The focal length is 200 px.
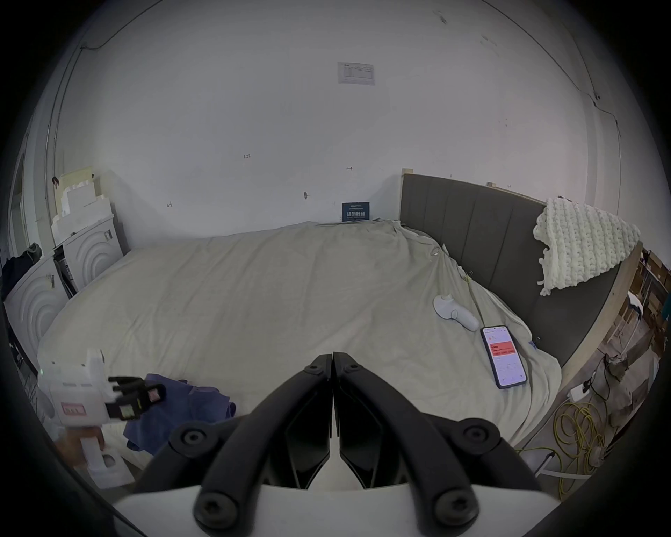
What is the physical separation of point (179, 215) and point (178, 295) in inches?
35.57

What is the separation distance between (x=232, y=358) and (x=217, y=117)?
4.298ft

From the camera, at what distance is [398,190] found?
119.1 cm

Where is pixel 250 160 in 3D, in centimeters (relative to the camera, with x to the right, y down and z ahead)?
(-51.4, -64.8, 100.3)

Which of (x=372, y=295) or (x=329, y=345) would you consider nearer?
(x=329, y=345)

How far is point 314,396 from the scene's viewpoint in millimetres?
69

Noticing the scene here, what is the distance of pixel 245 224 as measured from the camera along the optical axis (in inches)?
46.44

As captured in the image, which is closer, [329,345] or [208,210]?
[329,345]

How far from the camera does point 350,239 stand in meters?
0.892

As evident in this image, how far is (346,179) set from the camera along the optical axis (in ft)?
3.710

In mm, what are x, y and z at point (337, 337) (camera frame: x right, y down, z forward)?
(2, 148, 412)

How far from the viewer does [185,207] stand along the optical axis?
105.9 cm

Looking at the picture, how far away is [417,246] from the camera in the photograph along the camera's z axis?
77.1cm

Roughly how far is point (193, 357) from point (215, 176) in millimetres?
1109

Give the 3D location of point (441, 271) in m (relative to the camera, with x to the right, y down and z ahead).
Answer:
(0.340, 0.008, 0.584)

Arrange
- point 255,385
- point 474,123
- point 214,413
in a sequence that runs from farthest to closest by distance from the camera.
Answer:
point 474,123 > point 255,385 > point 214,413

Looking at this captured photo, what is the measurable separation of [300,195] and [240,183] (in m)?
0.387

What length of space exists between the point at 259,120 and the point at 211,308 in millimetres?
1067

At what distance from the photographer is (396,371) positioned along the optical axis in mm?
335

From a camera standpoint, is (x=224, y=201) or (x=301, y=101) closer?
(x=301, y=101)

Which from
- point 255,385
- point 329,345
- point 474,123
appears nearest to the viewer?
point 255,385

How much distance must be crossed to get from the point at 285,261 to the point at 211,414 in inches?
22.08

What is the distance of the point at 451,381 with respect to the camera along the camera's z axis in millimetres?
294
